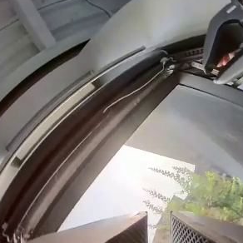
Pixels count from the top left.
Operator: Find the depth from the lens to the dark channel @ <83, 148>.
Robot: 27.6 cm
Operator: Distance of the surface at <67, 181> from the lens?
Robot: 25.1 cm
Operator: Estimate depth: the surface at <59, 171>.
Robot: 24.9 cm
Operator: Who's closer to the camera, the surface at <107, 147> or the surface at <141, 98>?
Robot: the surface at <107, 147>
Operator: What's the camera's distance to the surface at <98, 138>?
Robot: 29.3 cm
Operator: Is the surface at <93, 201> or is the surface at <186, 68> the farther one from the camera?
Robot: the surface at <186, 68>
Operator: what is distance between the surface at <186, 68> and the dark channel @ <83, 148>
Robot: 40.3 cm
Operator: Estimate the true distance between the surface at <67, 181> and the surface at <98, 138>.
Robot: 11.5 cm
